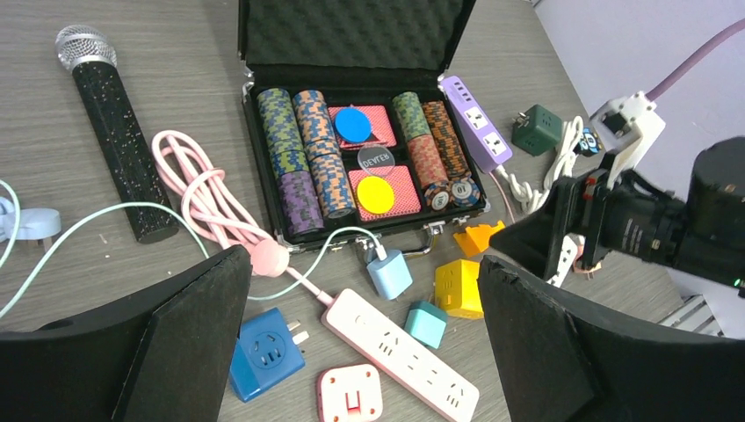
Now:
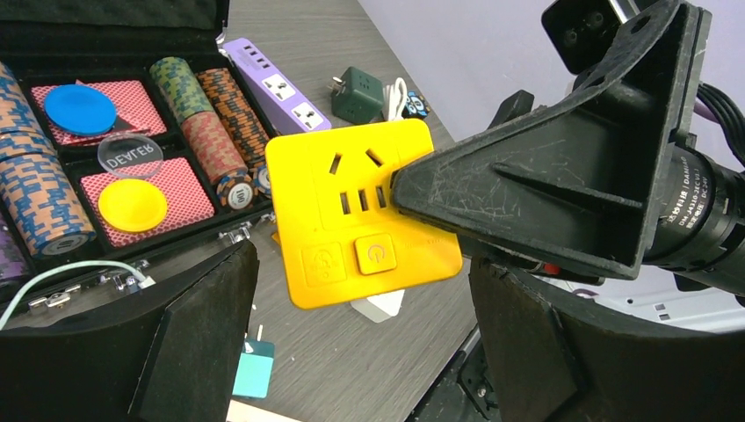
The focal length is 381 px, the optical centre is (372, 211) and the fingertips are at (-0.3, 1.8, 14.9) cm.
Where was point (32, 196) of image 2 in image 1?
[331, 180]
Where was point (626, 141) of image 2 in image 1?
out of view
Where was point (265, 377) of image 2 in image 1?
[439, 334]
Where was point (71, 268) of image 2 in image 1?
[349, 229]
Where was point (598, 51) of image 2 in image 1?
out of view
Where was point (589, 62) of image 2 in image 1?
out of view
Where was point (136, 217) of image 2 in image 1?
[376, 203]
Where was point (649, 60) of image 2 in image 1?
out of view
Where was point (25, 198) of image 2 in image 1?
[328, 181]
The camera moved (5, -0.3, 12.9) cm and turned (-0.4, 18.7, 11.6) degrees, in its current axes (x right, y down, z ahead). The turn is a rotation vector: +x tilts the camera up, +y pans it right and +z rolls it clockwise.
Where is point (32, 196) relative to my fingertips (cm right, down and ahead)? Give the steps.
In image 1: (331, 180)
Lens distortion: small
Without the rotation = (331, 180) rotated by (0.4, -18.7, -11.6) degrees = (190, 197)
Shift in x = 190 - 32 = 158 px
Pixels from centre = 190 - 372 = -182 px
Depth = (focal length * move right - pixels from centre * move ahead) / shift = (381 * 5 - (-182) * 12.9) / 158 = (1905 - (-2347.8)) / 158 = 4252.8 / 158 = 26.9 cm
Right of the camera ≈ -24.4 cm
Down from the camera ≈ -1.1 cm
Offset = (right, down, depth) - fingertips = (-24.4, -1.1, 26.9) - (-0.3, 1.8, 14.9) = (-24.1, -2.9, 12.0) cm
Between the fingers? no
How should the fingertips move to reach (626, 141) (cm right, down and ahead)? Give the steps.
In image 1: out of view, so can't triangulate
Depth ≈ 13.4 cm
Right of the camera ≈ 9.1 cm
Down from the camera ≈ -2.5 cm
Offset = (right, down, depth) - fingertips = (9.1, -2.5, 13.4) - (-0.3, 1.8, 14.9) = (9.4, -4.3, -1.5) cm
Between the fingers? no
